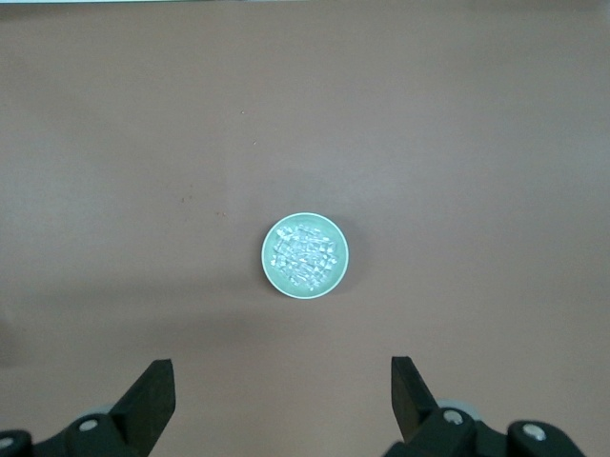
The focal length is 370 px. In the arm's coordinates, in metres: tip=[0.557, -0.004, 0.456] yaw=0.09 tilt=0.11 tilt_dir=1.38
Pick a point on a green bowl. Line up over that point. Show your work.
Green bowl: pixel (318, 266)
Going straight down, the gripper lands at: (290, 263)
Offset right in the image: about 0.047 m
Offset up in the image: about -0.005 m
Image right, in the arm's axes = (cos(yaw), sin(yaw)) = (cos(0.09), sin(0.09)) = (0.996, 0.090)
Image up, in the arm's axes = (-sin(yaw), cos(yaw)) = (-0.090, 0.996)
Move = offset right * image right + offset up * image up = 0.047 * (0.996, 0.090) + (-0.005) * (-0.090, 0.996) = (0.047, -0.001) m
Target = tip + move = (0.557, -0.004) + (0.047, -0.001) = (0.604, -0.005) m
Length of the move = sqrt(0.047^2 + (-0.001)^2) = 0.047 m
Lined up already (within 0.02 m)? 0.047 >= 0.02, so no
